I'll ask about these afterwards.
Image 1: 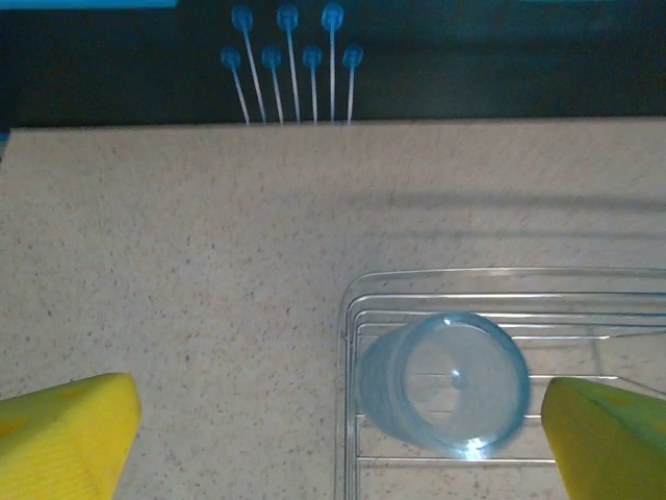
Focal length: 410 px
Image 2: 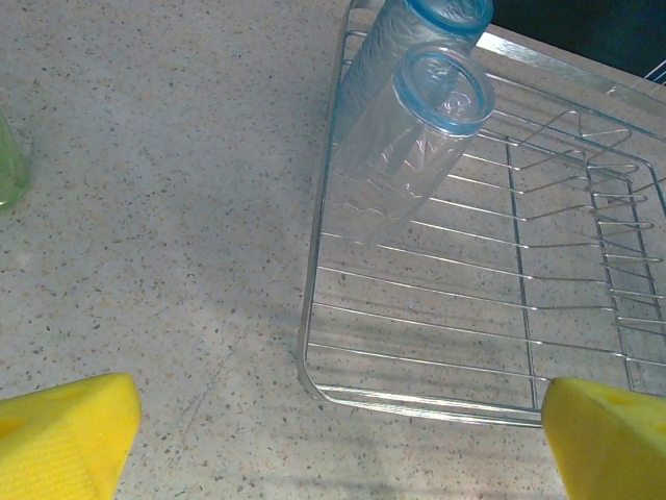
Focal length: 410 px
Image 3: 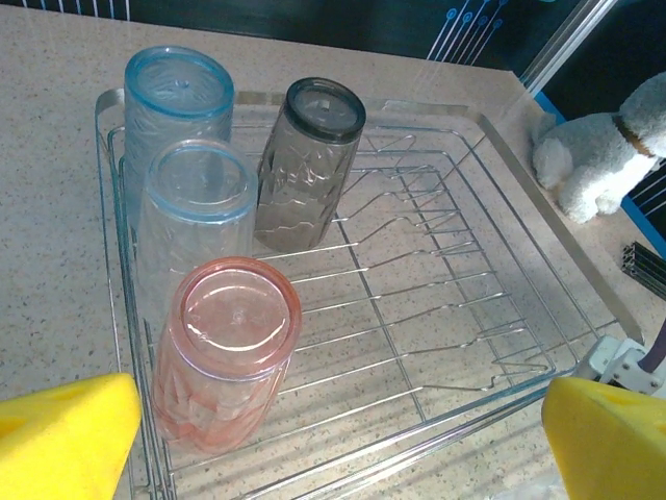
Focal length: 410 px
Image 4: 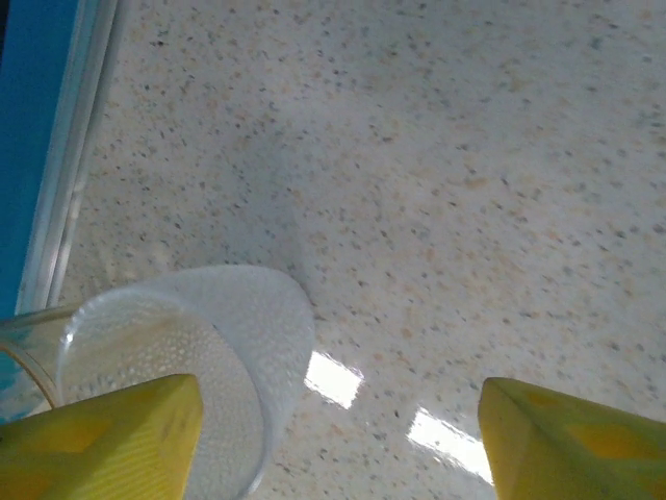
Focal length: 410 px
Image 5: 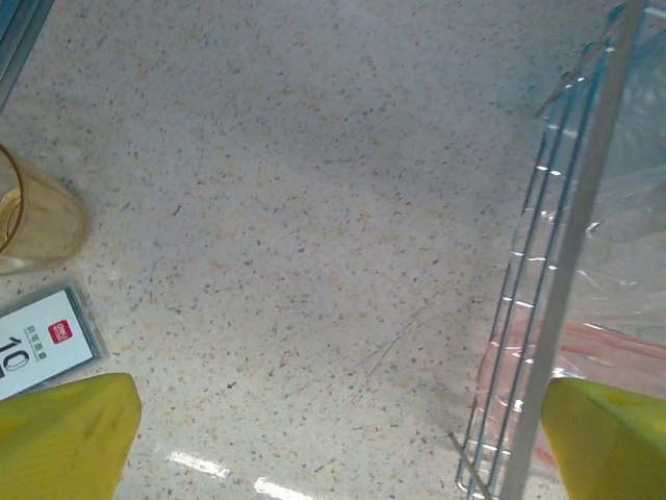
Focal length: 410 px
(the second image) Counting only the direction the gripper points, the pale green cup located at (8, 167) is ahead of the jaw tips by 180 millimeters.
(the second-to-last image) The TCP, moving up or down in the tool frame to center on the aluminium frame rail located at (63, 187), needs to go 5 millimeters up.
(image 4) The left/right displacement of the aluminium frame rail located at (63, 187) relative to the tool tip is 147 millimeters left.
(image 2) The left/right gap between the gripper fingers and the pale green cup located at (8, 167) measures 211 millimeters left.
